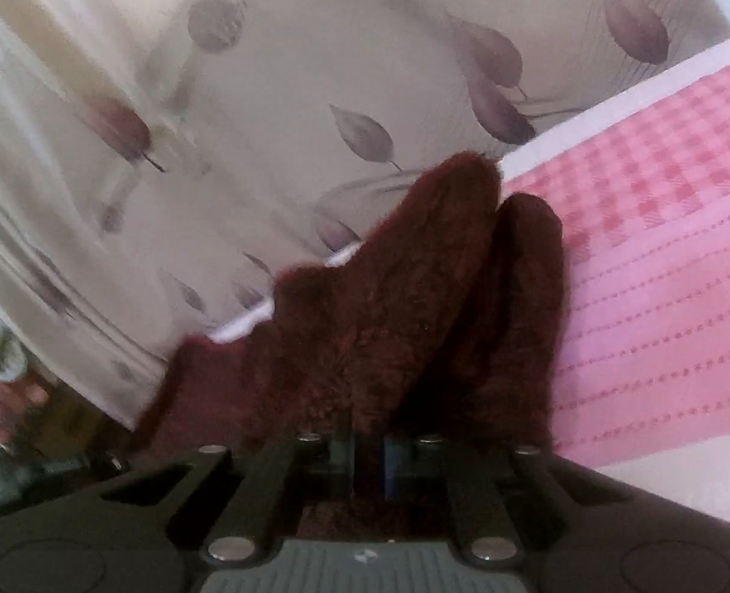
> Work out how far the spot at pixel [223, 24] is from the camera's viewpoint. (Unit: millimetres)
434
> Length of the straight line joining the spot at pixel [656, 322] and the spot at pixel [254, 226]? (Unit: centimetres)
55.3
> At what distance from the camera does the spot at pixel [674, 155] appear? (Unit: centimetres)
22.4
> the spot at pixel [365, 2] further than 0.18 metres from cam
Yes
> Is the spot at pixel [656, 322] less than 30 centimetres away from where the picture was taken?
Yes
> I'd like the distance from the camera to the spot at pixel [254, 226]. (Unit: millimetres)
624
